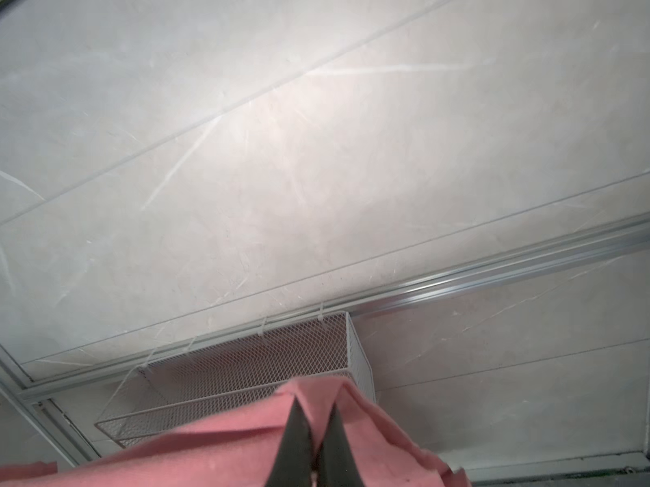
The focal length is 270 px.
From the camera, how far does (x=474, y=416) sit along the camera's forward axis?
520 mm

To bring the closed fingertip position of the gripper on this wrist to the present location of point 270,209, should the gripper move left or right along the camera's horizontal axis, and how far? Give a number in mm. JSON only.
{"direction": "left", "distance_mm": 77}

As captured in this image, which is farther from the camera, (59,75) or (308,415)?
(59,75)

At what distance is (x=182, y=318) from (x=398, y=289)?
0.383 meters

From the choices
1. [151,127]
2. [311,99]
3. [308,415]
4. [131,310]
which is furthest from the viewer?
[131,310]

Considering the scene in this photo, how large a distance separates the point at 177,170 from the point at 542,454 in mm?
806

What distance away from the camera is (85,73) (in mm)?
345

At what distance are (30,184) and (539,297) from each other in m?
0.800

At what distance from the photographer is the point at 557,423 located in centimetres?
50.8

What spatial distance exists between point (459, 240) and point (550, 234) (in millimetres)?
118

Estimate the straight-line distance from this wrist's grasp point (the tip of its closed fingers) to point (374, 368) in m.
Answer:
0.447

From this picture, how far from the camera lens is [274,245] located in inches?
16.47

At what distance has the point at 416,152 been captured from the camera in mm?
353

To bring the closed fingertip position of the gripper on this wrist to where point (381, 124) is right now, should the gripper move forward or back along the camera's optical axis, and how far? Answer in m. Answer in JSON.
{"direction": "forward", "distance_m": 0.249}

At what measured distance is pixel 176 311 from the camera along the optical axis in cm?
48.4

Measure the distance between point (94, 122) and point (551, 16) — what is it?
0.562 meters

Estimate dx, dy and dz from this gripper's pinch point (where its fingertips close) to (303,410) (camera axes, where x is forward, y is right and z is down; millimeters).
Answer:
(-15, -2, -5)

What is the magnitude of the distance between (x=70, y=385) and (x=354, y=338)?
0.629 m

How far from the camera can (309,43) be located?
316mm

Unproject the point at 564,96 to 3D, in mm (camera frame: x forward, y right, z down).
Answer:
(318, 271, -156)

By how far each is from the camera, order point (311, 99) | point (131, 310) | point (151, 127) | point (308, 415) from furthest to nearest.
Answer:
point (131, 310) > point (151, 127) > point (311, 99) > point (308, 415)

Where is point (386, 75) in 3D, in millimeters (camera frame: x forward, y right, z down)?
(323, 72, -185)

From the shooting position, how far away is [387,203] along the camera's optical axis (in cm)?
38.1

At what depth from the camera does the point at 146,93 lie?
348 mm

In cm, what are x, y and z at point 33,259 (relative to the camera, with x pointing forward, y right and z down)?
(46.8, -52.0, 2.6)

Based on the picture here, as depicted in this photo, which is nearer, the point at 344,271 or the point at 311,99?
the point at 311,99

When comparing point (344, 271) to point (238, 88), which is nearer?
point (238, 88)
